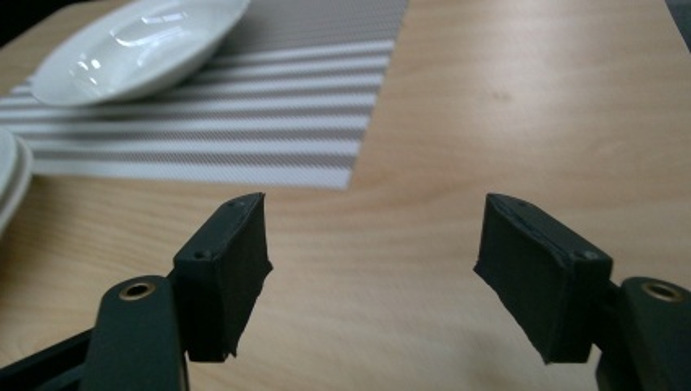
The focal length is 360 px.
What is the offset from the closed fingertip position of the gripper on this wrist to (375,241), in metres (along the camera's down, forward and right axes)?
(0.016, 0.058, 0.006)

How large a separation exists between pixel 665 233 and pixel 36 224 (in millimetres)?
360

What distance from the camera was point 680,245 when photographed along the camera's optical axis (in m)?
0.14

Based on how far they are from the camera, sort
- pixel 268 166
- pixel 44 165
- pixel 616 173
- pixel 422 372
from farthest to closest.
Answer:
pixel 44 165 > pixel 268 166 > pixel 616 173 > pixel 422 372

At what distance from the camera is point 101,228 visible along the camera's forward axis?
0.739ft

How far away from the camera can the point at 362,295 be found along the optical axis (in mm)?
155

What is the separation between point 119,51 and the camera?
36.7cm

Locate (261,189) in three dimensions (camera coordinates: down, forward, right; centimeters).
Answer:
(-0.3, 21.1, -5.0)

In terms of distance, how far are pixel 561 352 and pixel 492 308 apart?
0.07m

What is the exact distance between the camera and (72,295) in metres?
0.20

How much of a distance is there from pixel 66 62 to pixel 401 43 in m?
0.32

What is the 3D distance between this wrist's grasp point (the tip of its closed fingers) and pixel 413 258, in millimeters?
58

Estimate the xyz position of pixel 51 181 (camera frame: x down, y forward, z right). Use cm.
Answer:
(-1.1, 27.5, -23.0)

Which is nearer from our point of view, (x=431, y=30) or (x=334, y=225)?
(x=334, y=225)

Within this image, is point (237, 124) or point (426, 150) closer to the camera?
point (426, 150)

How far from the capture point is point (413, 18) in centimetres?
29.1

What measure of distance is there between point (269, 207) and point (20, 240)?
0.18m

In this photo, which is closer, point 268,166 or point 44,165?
point 268,166

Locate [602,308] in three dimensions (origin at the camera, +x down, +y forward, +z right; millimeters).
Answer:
(22, 67, 49)

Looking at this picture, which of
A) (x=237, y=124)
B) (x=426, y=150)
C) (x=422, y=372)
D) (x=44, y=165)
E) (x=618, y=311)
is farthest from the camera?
(x=44, y=165)

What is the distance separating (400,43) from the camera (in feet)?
0.89

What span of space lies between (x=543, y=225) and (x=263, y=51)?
305 mm

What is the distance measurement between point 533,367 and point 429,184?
3.61 inches

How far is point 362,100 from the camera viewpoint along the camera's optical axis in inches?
9.43

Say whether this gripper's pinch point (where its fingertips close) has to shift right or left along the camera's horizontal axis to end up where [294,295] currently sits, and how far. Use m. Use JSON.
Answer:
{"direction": "left", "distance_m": 0.032}

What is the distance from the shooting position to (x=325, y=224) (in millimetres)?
184

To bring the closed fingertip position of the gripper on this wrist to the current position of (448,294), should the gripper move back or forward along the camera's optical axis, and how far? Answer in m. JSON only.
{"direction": "forward", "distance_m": 0.034}
